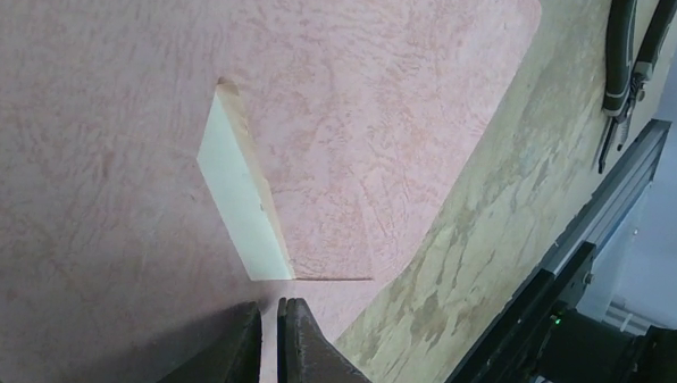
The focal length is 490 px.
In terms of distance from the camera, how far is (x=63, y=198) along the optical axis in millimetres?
94

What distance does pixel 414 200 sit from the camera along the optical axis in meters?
0.202

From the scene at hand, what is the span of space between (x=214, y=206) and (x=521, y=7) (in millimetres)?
168

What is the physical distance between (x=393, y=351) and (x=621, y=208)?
40.7cm

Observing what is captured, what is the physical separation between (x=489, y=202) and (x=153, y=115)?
0.202 m

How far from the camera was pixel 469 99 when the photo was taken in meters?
0.211

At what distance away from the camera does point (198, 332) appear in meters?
0.133

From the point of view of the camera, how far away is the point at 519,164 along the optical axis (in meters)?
0.281

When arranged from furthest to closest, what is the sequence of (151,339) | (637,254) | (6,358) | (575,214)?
(637,254), (575,214), (151,339), (6,358)

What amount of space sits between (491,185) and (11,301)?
225mm

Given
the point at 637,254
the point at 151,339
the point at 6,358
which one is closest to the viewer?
the point at 6,358

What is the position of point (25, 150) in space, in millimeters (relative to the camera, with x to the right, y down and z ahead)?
(-58, -8, 86)

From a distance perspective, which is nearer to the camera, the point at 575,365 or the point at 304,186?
the point at 304,186

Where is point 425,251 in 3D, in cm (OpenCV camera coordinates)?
(4.0, 2.8, 22.7)

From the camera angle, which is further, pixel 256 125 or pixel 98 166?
pixel 256 125

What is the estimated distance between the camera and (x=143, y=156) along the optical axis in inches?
4.12

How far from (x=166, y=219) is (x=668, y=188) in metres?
0.648

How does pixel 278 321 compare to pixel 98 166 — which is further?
pixel 278 321

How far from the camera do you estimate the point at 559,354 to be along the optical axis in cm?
39.7

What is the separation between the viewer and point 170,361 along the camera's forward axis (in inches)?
5.03

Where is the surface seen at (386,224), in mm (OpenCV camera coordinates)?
(18, 13, 193)

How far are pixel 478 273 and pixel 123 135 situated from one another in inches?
9.34

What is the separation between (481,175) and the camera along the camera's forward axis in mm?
246
